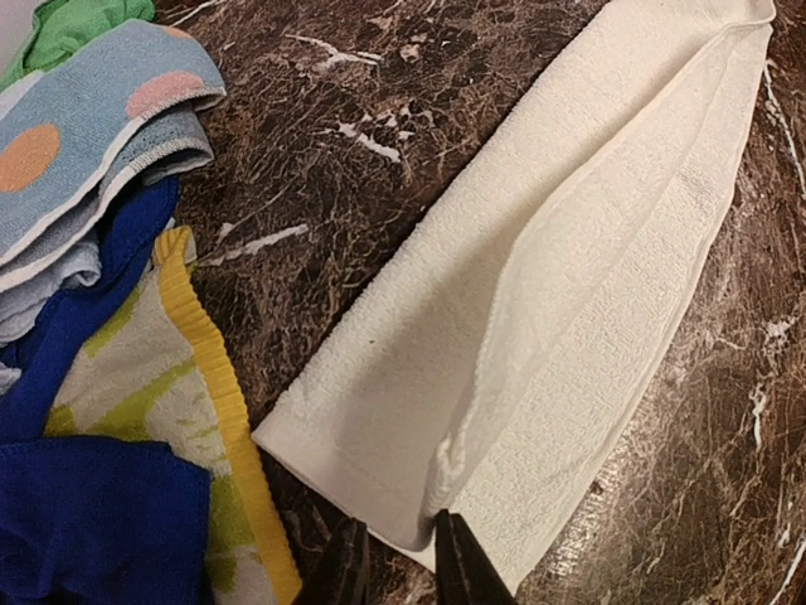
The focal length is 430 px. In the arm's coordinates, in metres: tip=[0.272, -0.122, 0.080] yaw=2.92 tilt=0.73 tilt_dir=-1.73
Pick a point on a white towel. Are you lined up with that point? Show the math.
White towel: pixel (476, 387)
Going straight down, the gripper lands at: (410, 495)
Gap right in the picture ≈ 0.026 m
Gap up in the picture ≈ 0.042 m
Picture right, in the arm's axes = (cos(yaw), sin(yaw)) = (cos(2.92), sin(2.92)) = (-0.976, 0.220)
Picture up, in the arm's axes = (-sin(yaw), cos(yaw)) = (-0.220, -0.976)
Move = gap right * picture right + gap up * picture up = 0.026 * (-0.976, 0.220) + 0.042 * (-0.220, -0.976) = (-0.035, -0.035) m
Goal = tip + move = (0.272, -0.122) + (-0.035, -0.035) = (0.237, -0.157) m
Distance to move = sqrt((-0.035)^2 + (-0.035)^2) = 0.049 m
Lined up (within 0.02 m)? 0.049 >= 0.02, so no
